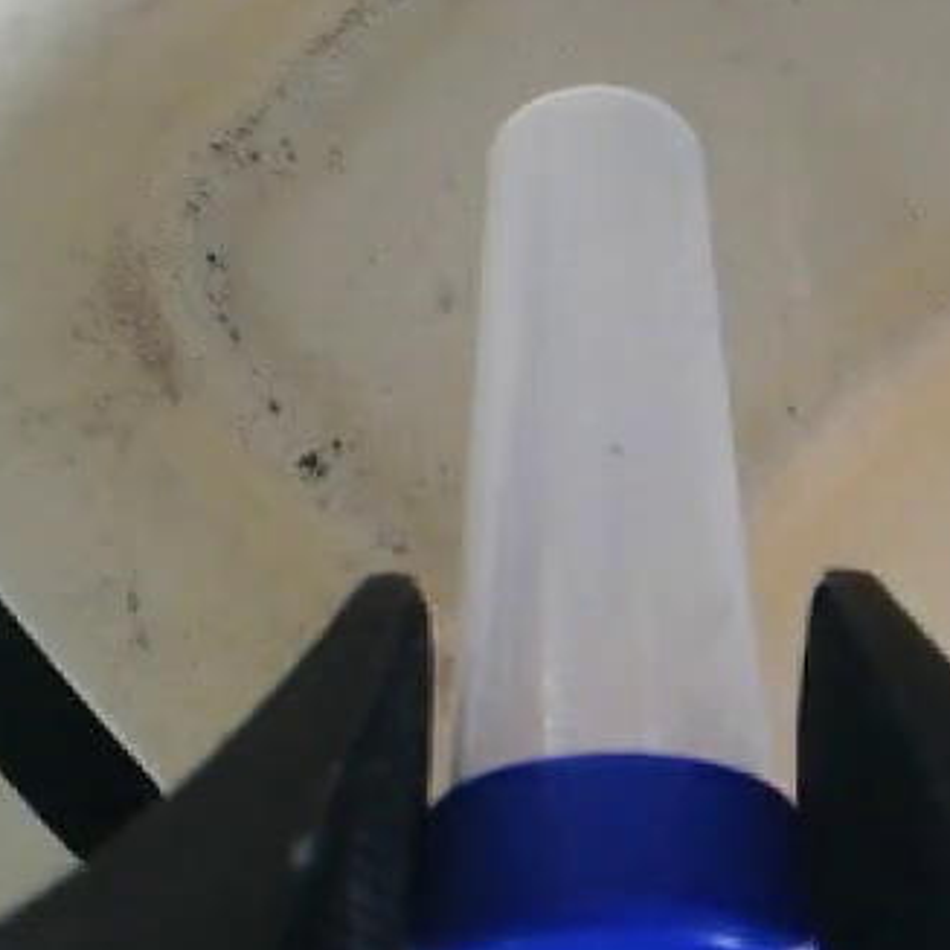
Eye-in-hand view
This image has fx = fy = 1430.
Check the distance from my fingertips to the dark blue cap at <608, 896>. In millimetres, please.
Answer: 21 millimetres
